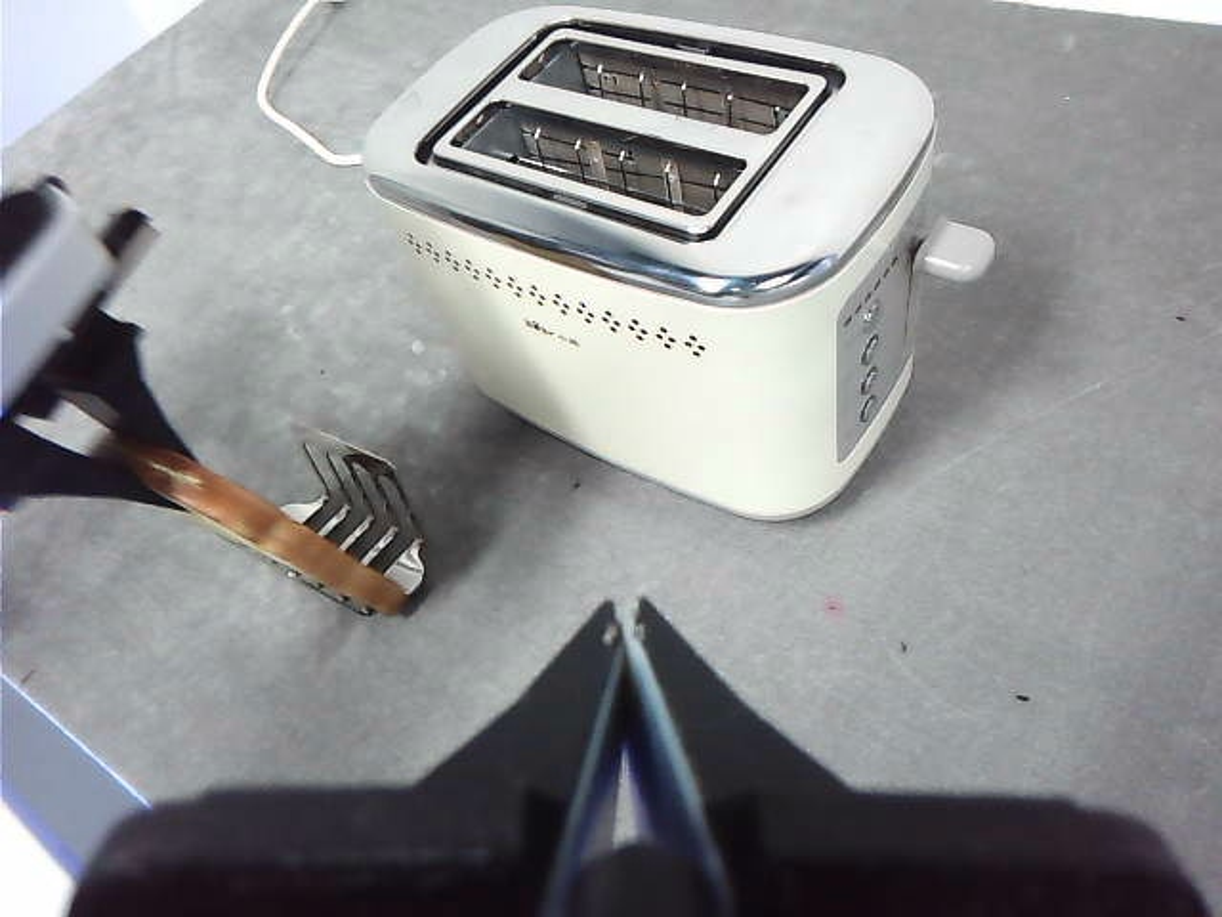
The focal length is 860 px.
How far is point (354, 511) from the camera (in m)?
0.517
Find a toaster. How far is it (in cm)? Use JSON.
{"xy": [669, 285], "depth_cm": 32.6}
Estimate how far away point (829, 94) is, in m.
0.363
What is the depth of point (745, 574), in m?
0.448
